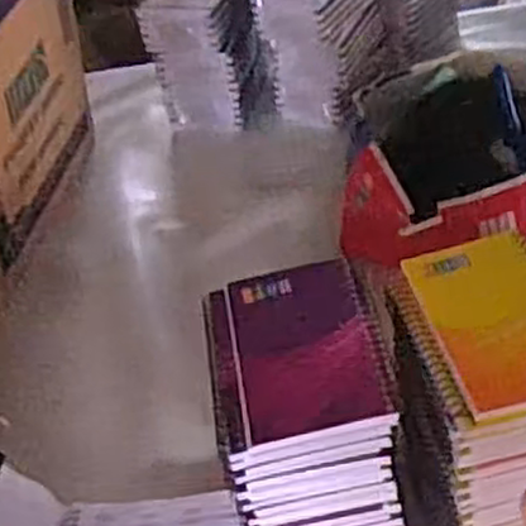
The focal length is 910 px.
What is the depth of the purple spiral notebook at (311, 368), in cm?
53.4
